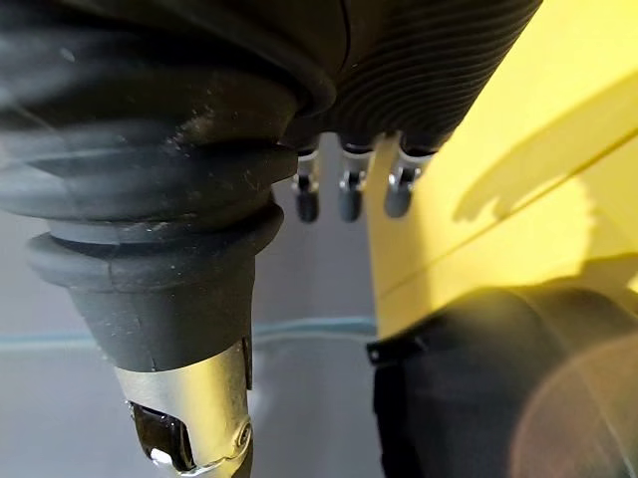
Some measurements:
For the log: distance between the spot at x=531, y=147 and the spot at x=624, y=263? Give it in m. About 0.069 meters.
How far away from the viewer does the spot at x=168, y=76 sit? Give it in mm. About 41 millimeters.
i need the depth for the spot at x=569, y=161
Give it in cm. About 12.8 centimeters.
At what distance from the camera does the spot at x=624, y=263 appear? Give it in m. About 0.108 meters.
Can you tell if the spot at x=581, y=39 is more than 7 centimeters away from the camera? Yes.
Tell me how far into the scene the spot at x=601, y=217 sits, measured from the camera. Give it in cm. About 11.6 centimeters.
